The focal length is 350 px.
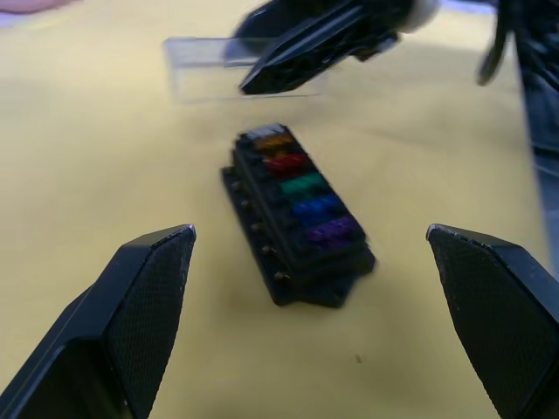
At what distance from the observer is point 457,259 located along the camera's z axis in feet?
0.288

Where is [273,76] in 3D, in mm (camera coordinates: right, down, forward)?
(-3, -69, 183)

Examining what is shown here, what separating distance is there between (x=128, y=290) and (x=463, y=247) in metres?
0.077

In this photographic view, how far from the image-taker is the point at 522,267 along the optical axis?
68 mm

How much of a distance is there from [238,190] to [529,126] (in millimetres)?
245

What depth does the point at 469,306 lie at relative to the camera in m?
0.081

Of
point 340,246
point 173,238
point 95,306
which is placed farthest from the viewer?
point 340,246

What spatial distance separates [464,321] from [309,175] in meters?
0.105

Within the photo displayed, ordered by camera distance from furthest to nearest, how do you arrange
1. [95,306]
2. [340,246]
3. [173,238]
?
[340,246], [173,238], [95,306]

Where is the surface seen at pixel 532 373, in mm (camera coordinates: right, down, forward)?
(45, 30, 61)

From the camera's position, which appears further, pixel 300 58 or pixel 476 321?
pixel 300 58

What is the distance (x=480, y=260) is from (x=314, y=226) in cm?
8.2

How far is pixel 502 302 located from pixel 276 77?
0.154 m

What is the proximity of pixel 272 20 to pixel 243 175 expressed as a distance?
0.095 meters

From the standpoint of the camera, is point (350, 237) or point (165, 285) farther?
point (350, 237)

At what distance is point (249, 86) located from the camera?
0.189 meters

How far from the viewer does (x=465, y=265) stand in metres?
0.083

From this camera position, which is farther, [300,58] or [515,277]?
[300,58]

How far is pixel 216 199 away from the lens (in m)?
0.207

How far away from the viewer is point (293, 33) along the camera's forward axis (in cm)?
17.6

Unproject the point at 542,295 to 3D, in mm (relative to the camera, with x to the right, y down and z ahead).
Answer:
(48, 16, 62)

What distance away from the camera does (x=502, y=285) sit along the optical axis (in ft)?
0.226

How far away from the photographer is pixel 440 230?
98 millimetres
